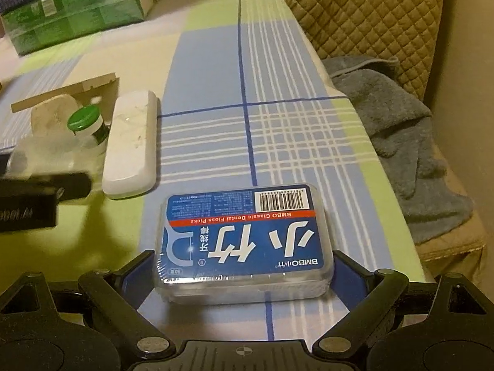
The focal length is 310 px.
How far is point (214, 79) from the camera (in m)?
0.286
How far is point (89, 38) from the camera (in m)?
0.405
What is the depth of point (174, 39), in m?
0.353
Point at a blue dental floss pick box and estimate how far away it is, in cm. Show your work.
Location: (254, 244)
Endpoints: (156, 252), (329, 239)
Span in the image = √((329 − 156)² + (252 − 239)²) = 173 px
Real span ≈ 7.2 cm
Depth = focal length × real span / span in the image = 310 × 7.2 / 173 = 12.9 cm
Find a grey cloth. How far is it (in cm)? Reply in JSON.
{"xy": [395, 119], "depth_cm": 52.2}
